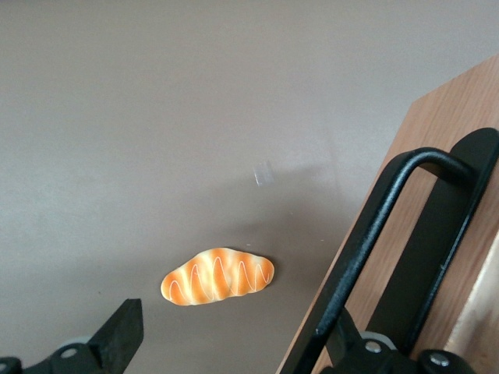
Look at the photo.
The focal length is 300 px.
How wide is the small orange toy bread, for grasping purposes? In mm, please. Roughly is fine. 61 millimeters wide.
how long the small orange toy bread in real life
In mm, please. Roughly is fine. Around 137 millimeters, longest side.
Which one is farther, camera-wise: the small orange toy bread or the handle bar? The small orange toy bread is the more distant one.
